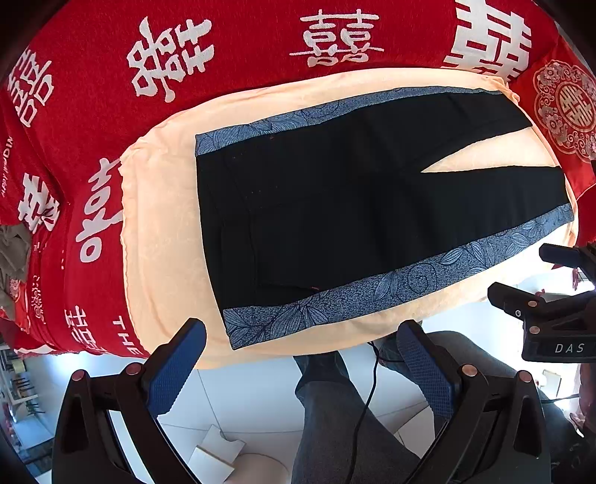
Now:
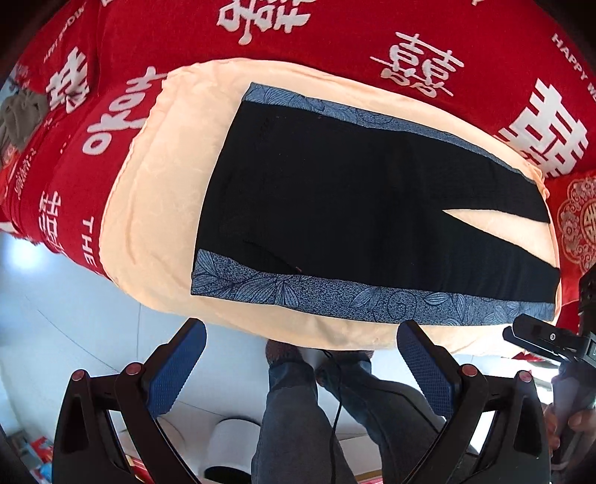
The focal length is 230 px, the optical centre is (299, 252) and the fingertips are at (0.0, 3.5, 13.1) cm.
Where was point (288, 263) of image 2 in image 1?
[304, 287]
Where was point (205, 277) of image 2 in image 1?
[238, 331]
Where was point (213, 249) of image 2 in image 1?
[234, 304]
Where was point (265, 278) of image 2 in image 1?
[289, 310]
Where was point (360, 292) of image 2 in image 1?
[378, 284]
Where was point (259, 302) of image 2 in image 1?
[292, 332]
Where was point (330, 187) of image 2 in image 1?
[310, 200]
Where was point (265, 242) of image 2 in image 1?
[275, 278]
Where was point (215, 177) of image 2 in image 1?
[206, 240]
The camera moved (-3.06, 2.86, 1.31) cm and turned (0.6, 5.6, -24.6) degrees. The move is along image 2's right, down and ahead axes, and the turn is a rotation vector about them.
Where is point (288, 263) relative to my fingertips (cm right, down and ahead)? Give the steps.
Same point in image 1: (304, 287)
Lens distortion: small
Corrected for the turn = (304, 287) rotated by (-0.6, -5.6, 24.6) degrees = (266, 284)
Shift in x = 266 - 288 = -22 px
Pixels from centre = 266 - 299 = -33 px
Depth = (focal length × move right - pixels from centre × move ahead) / shift = (230 × (-3.06) - (-33) × 1.31) / (-22) = (-703.8 - (-43.23)) / (-22) = -660.57 / (-22) = 30.0 cm
Right of the camera = (x - centre x) × depth / focal length = (288 - 299) × 30.0 / 230 = -1.4 cm
Down from the camera = (y - centre y) × depth / focal length = (263 - 252) × 30.0 / 230 = 1.4 cm
Offset = (right, down, depth) - fingertips = (-1.4, 1.4, 30.0) - (0.0, 3.5, 13.1) = (-1.4, -2.1, 16.9) cm
Would the fingertips close on that exact spot? no
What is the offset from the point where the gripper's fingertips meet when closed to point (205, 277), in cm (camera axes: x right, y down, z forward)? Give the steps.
Same point in image 1: (238, 331)
Lens distortion: small
Corrected for the turn = (238, 331) rotated by (-0.6, -5.6, 24.6) degrees = (184, 298)
Shift in x = 184 - 205 = -21 px
Pixels from centre = 184 - 299 = -115 px
Depth = (focal length × move right - pixels from centre × move ahead) / shift = (230 × (-3.06) - (-115) × 1.31) / (-21) = (-703.8 - (-150.65)) / (-21) = -553.15 / (-21) = 26.3 cm
Right of the camera ≈ -11.5 cm
Down from the camera ≈ 3.0 cm
Offset = (right, down, depth) - fingertips = (-11.5, 3.0, 26.3) - (0.0, 3.5, 13.1) = (-11.5, -0.5, 13.2) cm
Would the fingertips close on that exact spot? no
